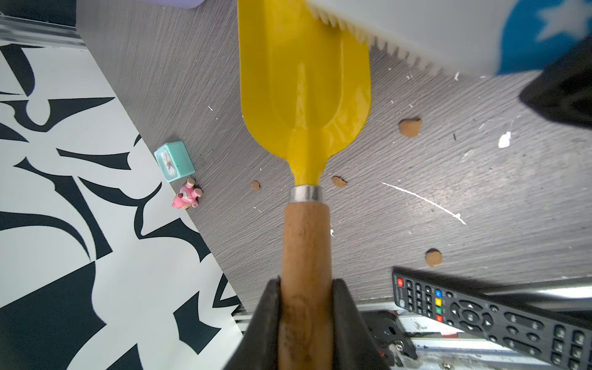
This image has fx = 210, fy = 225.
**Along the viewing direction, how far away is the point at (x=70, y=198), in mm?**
~392 mm.

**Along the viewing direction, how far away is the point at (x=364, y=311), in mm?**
~272 mm.

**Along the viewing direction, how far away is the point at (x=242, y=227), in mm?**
~354 mm.

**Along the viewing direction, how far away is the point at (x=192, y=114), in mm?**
~328 mm.

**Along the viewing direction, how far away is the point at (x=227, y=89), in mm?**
~274 mm.

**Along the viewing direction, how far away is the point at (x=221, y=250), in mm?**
~421 mm.

